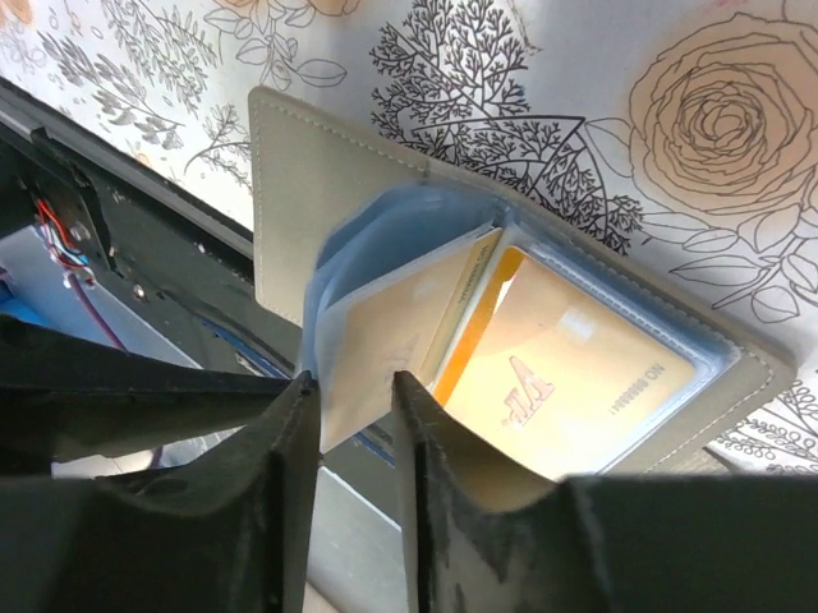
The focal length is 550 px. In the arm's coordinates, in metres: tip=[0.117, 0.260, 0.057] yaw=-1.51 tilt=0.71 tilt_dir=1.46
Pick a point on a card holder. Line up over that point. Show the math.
Card holder: at (325, 165)
Going straight down, the gripper lands at: (356, 380)
Gap right in the picture ≈ -0.048 m
Gap up in the picture ≈ 0.029 m
Picture right, in the arm's axes = (cos(yaw), sin(yaw)) = (cos(-1.51), sin(-1.51)) = (0.061, -0.998)
Picture up, in the arm's axes = (-sin(yaw), cos(yaw)) = (0.998, 0.061)
Move = gap right × picture right + gap up × picture up = -0.048 × (0.061, -0.998) + 0.029 × (0.998, 0.061) = (0.026, 0.050) m
Goal = tip + move = (0.117, 0.260) + (0.026, 0.050) = (0.143, 0.310) m
Distance to move = √(0.026² + 0.050²) = 0.056 m
Lined up to begin with (within 0.02 m)? 0.056 ≥ 0.02, so no
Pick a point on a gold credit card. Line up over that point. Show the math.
Gold credit card: at (559, 377)
Going straight down, the gripper lands at: (356, 380)
Gap right in the picture ≈ 0.040 m
Gap up in the picture ≈ -0.009 m
Picture right, in the arm's axes = (cos(yaw), sin(yaw)) = (cos(-1.51), sin(-1.51)) = (0.061, -0.998)
Picture up, in the arm's axes = (-sin(yaw), cos(yaw)) = (0.998, 0.061)
Move = gap right × picture right + gap up × picture up = 0.040 × (0.061, -0.998) + (-0.009) × (0.998, 0.061) = (-0.007, -0.040) m
Goal = tip + move = (0.117, 0.260) + (-0.007, -0.040) = (0.110, 0.220) m
Distance to move = √((-0.007)² + (-0.040)²) = 0.041 m
Lined up to begin with (within 0.02 m)? 0.041 ≥ 0.02, so no
